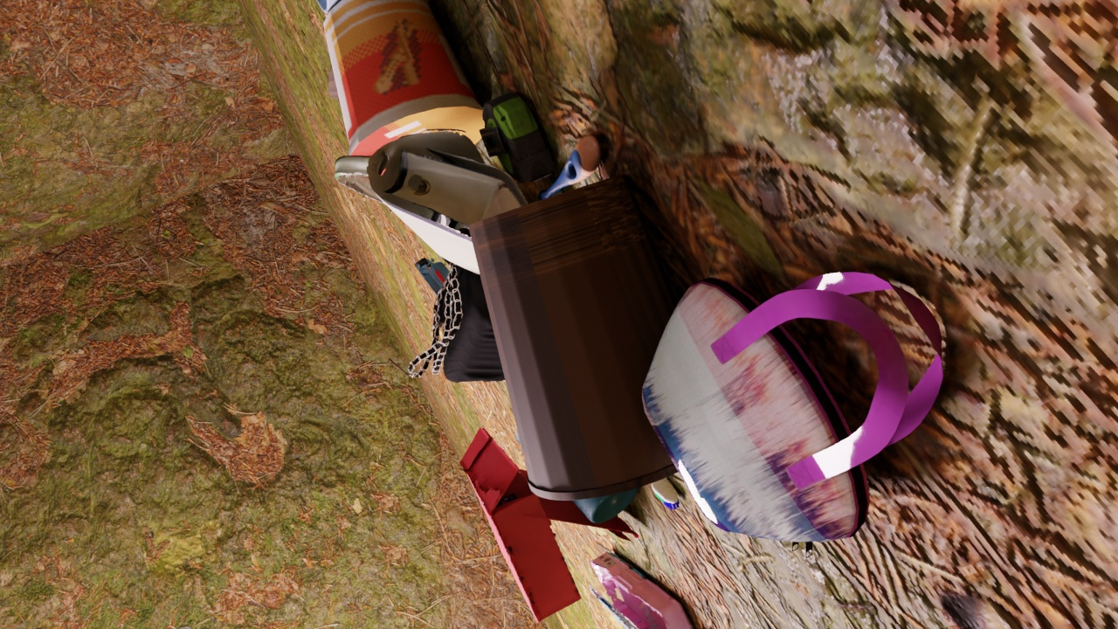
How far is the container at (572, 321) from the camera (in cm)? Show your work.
Edges: (556, 195), (625, 491)
Real size ≈ 18.9 cm
Apparent size = sqrt((625 - 556)^2 + (491 - 195)^2) = 304 px
Focal length ≈ 800 px
Depth = focal length * real size / apparent size = 800 * 18.9 / 304 = 49.7 cm
